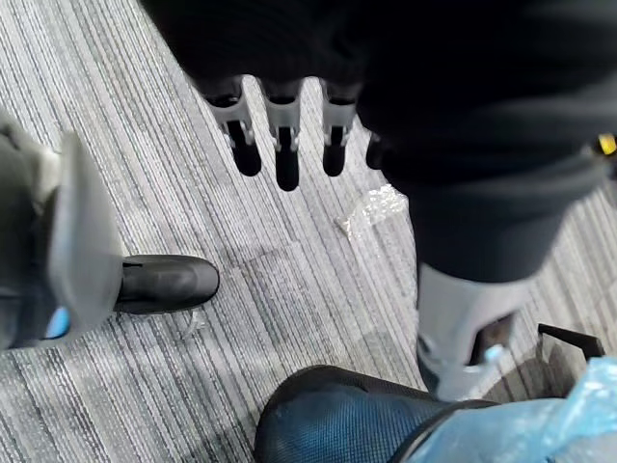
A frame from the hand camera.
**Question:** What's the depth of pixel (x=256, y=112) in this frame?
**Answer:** 47.8 cm.

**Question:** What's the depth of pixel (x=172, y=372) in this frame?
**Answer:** 37.1 cm.

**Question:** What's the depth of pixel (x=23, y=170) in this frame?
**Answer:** 12.0 cm.

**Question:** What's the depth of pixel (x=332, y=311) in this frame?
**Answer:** 47.0 cm.

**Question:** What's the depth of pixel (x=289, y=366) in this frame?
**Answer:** 42.7 cm.

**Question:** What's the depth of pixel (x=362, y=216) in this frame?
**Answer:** 52.7 cm.

